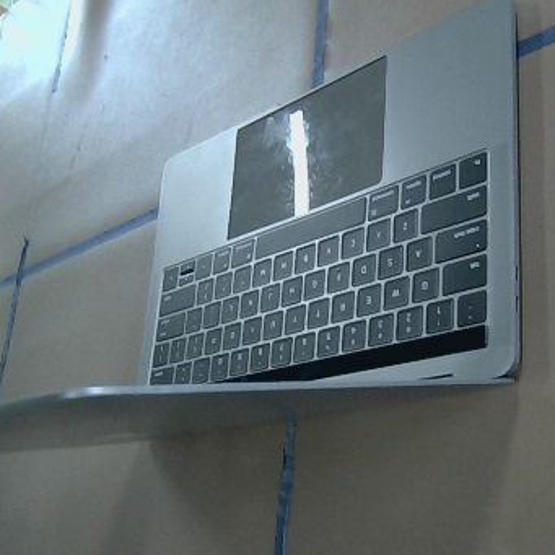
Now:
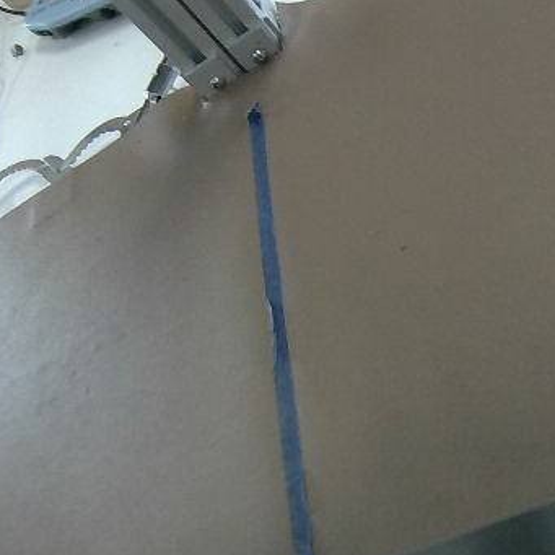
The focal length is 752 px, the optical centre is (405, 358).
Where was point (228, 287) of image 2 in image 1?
out of view
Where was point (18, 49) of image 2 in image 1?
out of view
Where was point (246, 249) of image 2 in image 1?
out of view
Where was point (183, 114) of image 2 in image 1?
out of view
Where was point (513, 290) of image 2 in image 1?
out of view
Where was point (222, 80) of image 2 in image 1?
out of view
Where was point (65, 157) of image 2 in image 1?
out of view
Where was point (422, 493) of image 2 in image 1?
[385, 21]
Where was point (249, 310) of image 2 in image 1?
out of view
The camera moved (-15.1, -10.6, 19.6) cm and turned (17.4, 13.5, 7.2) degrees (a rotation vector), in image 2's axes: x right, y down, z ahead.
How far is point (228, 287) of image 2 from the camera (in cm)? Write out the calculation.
Match in image 1: out of view, so can't triangulate
Depth by eye: about 40.5 cm
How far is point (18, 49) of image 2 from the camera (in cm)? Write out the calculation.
Match in image 1: out of view, so can't triangulate
Depth by eye: about 95.9 cm
